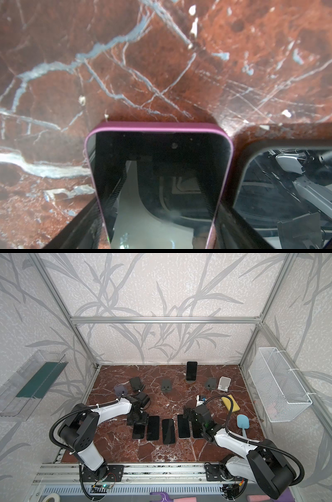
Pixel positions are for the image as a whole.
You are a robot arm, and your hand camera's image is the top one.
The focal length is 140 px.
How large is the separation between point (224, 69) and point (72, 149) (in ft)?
0.291

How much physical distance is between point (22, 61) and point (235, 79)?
9.6 centimetres

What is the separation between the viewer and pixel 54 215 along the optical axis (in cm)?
9.9

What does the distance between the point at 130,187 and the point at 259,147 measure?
0.074m

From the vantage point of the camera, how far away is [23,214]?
0.322 ft

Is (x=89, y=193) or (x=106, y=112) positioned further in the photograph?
(x=89, y=193)

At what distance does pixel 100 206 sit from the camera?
3.34 inches

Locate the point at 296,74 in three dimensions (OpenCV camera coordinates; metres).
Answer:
(0.058, -0.021, 0.066)

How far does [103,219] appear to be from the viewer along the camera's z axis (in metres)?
0.090

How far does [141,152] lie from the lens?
2.82 inches

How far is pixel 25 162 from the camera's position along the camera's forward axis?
0.262 feet

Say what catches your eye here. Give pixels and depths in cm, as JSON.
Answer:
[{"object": "purple-cased phone", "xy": [158, 168], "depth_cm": 7.7}]

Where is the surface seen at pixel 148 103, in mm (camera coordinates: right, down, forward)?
(-9, -10, 69)

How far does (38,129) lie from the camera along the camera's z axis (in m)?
0.072

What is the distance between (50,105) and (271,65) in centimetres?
10.6

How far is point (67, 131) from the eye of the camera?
0.073 m

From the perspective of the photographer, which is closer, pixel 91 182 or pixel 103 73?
pixel 103 73
